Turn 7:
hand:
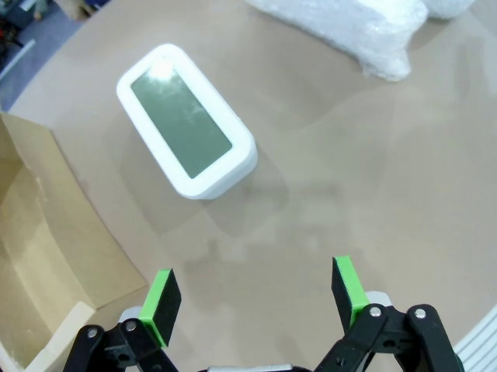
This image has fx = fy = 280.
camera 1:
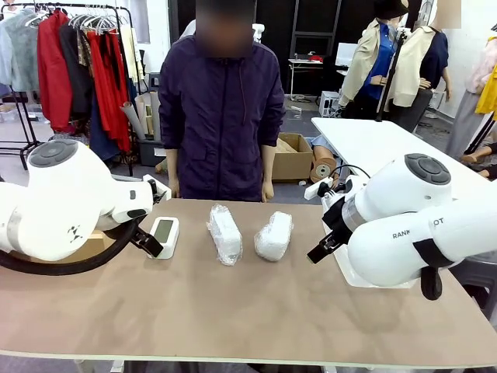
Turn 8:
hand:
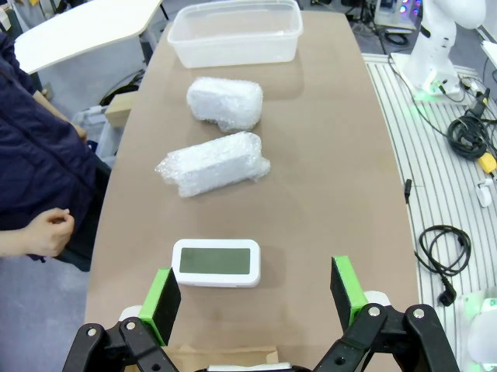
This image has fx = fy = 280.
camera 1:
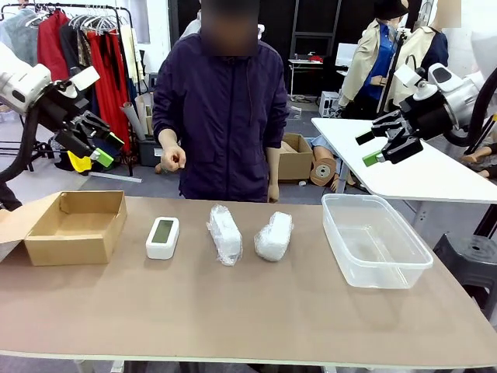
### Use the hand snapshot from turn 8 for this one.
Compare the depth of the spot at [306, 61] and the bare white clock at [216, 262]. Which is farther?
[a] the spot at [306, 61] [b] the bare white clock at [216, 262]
a

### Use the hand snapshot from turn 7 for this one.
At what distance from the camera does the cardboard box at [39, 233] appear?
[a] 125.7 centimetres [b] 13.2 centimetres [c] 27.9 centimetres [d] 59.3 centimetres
c

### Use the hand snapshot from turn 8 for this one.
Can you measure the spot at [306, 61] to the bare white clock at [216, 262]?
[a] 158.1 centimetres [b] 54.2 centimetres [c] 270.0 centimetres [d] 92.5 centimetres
b

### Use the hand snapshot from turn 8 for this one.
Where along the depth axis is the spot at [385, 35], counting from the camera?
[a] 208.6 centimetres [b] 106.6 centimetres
a

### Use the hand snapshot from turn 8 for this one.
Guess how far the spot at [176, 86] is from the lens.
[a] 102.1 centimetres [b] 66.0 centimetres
b

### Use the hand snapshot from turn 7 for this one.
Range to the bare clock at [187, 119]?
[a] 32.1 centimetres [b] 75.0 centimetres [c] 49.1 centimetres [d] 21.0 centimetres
d

